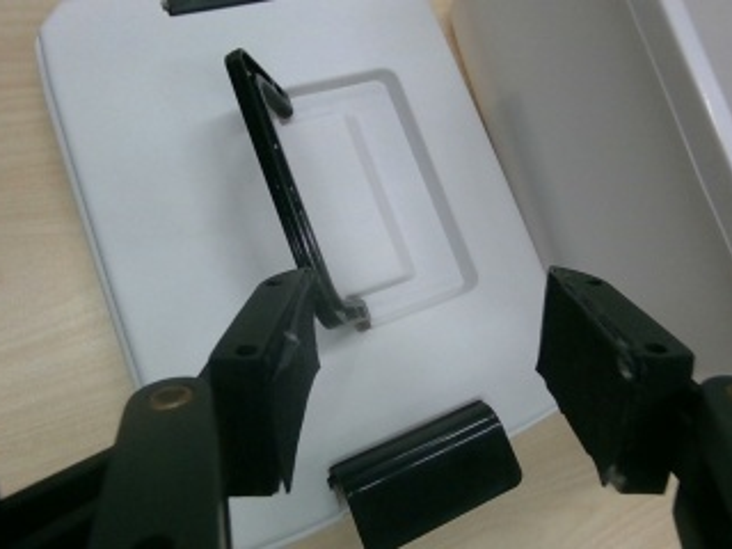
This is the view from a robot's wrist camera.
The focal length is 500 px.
Prompt: What's the camera depth reading for point x=669, y=406? Answer in a sentence.
Response: Its depth is about 71 mm.

Prompt: Using depth, how far is point x=669, y=406 from point x=33, y=149? Tell me briefly.
Response: Somewhere around 242 mm.

Prompt: From this vantage point, how far off is point x=49, y=499? Answer in a sentence.
Response: It's 63 mm away.

Prompt: Okay, how far behind point x=575, y=282 does point x=33, y=149 sit? Tell me briefly.
Response: by 118 mm

Prompt: What's the distance to point x=362, y=280 from the camera position? Answer in a sentence.
Response: It's about 206 mm away.

Prompt: Compute the depth of point x=458, y=330 in camera coordinates. Tell me briefly.
Response: 209 mm or so.

